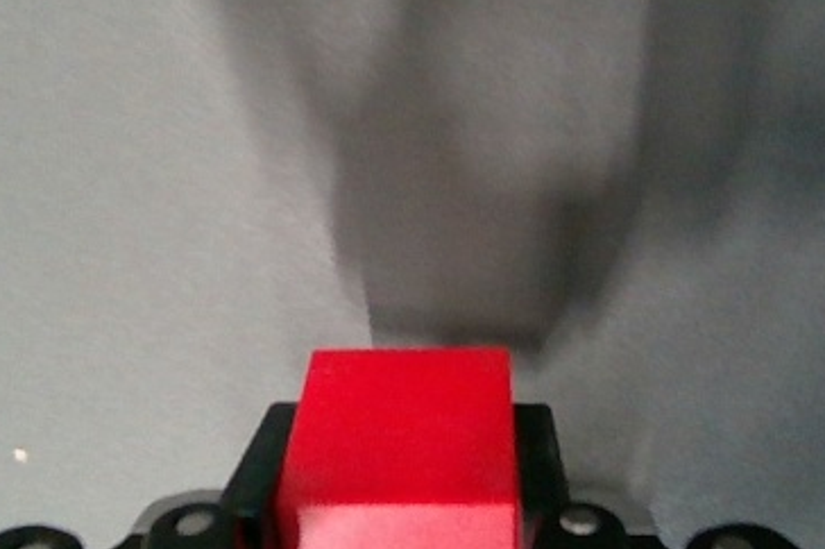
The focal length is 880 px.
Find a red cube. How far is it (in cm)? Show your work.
Pixel: (400, 507)
Opposite edges: (277, 503), (517, 503)
Apparent span = 517 − 277 = 240 px
Physical span ≈ 3.4 cm
Distance = focal length × physical span / apparent span = 880 × 3.4 / 240 = 12.5 cm
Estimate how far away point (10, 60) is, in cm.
14.9
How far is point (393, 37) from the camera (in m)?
0.139
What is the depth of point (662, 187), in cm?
14.9
